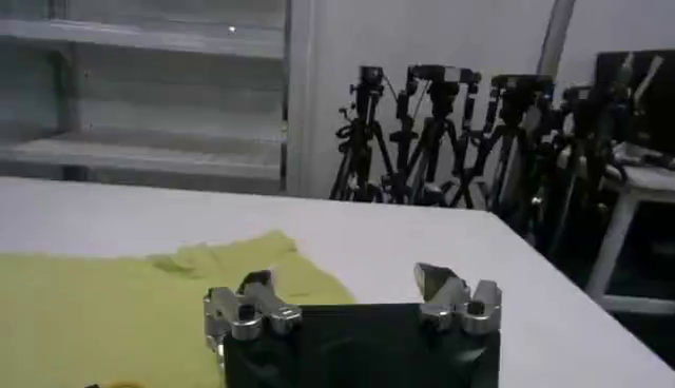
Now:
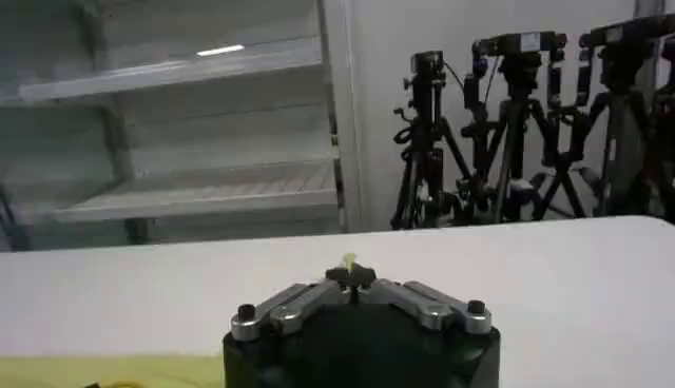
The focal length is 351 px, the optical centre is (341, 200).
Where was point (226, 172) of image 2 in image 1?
[177, 138]
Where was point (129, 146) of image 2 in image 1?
[79, 96]
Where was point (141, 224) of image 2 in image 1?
[81, 172]
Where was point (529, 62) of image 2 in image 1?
[452, 90]
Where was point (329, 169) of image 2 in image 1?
[276, 150]
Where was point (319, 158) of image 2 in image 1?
[267, 139]
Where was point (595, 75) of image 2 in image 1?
[498, 110]
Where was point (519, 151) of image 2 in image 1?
[433, 160]
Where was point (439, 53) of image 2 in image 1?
[379, 69]
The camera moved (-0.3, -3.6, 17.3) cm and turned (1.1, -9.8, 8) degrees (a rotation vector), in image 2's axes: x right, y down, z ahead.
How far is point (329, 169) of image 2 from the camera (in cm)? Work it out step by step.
In image 1: (276, 150)
Lens distortion: small
With the camera's turn undone = (276, 150) rotated by (-1.1, 9.8, -8) degrees = (331, 163)
Disparity in y = 163 − 169 = -6 px, too small to triangulate
Depth ≈ 118.0 cm
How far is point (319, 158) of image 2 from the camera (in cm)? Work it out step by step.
In image 1: (267, 139)
Lens distortion: small
With the camera's turn undone = (267, 139) rotated by (-1.1, 9.8, -8) degrees = (321, 154)
Disparity in y = 154 − 158 = -4 px, too small to triangulate
Depth ≈ 131.0 cm
